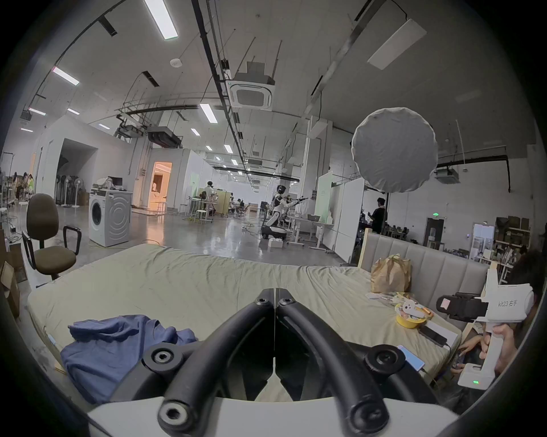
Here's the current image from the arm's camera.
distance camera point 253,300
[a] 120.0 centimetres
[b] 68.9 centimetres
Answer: [b]
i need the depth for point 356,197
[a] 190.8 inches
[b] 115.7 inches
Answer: [b]
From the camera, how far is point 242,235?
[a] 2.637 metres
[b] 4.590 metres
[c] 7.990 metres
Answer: [b]
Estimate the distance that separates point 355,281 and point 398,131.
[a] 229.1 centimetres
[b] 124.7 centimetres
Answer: [b]
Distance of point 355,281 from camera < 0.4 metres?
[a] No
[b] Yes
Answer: [a]
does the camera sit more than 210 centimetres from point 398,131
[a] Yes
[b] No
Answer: [b]
